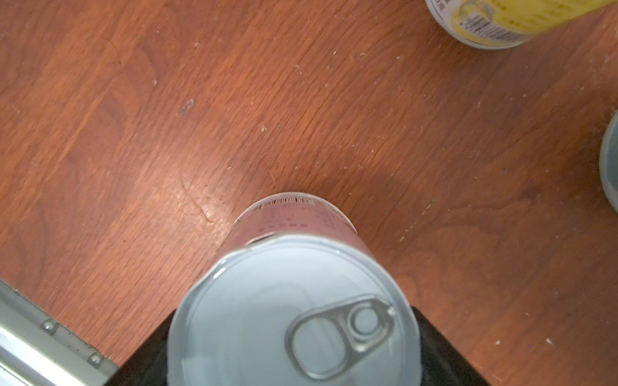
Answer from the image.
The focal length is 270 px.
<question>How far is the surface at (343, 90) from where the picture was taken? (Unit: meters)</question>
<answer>Relative to the camera, the surface at (343, 90) sits at a depth of 0.129 m.</answer>
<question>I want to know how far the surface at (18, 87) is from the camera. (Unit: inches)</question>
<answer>In camera coordinates, the surface at (18, 87) has a depth of 4.7 in.</answer>
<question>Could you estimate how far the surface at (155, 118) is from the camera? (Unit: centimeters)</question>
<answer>Measured from the camera, the surface at (155, 118) is 12.6 cm away.</answer>
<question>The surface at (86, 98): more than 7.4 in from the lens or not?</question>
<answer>no</answer>
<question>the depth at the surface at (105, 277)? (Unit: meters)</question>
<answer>Along the camera's viewing axis, the surface at (105, 277) is 0.139 m out.</answer>
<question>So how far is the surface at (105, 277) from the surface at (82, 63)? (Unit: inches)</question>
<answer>The distance of the surface at (105, 277) from the surface at (82, 63) is about 4.1 in.</answer>
